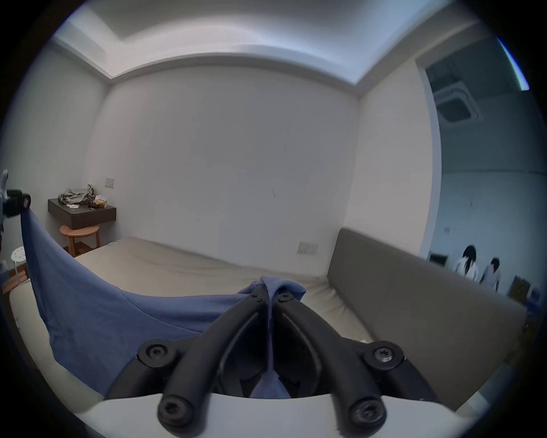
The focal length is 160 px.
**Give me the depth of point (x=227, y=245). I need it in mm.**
1332 millimetres.

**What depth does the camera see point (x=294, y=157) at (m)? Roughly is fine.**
1.29 metres.

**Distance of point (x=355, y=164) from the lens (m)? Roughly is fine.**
1.32 metres.

